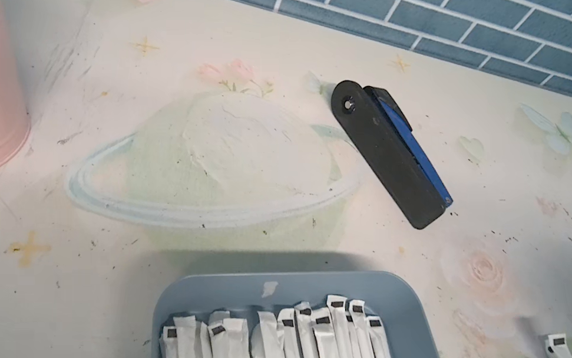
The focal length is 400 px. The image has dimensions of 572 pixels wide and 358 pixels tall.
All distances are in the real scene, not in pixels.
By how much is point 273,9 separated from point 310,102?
180mm

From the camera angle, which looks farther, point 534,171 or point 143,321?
point 534,171

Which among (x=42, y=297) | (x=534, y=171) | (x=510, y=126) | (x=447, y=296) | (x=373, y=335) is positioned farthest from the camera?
(x=510, y=126)

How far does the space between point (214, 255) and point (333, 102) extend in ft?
0.69

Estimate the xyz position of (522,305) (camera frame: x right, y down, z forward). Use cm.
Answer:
(21.8, 10.8, 38.7)

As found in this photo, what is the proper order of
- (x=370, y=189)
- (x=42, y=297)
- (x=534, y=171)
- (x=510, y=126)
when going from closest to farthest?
1. (x=42, y=297)
2. (x=370, y=189)
3. (x=534, y=171)
4. (x=510, y=126)

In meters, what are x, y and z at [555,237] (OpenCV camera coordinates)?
(0.294, 0.059, 0.455)

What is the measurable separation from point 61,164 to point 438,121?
0.42m

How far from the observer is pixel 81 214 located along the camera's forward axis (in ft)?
0.92

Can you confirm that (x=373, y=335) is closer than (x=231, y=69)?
Yes

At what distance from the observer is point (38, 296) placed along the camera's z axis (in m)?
0.25

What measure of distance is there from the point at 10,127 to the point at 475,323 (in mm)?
395

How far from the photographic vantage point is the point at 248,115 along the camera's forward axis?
38.8 centimetres

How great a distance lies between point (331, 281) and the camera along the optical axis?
0.28m

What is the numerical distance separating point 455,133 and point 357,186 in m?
0.18

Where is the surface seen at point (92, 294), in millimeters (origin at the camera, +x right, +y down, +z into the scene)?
(-127, 70, 258)

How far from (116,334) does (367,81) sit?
37.4 cm

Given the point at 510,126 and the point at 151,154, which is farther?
the point at 510,126

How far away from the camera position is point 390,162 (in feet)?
1.28

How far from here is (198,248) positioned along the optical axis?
29.9cm

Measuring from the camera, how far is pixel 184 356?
24.7 cm

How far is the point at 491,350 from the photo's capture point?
0.35 m

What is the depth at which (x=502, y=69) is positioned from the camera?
0.65 metres
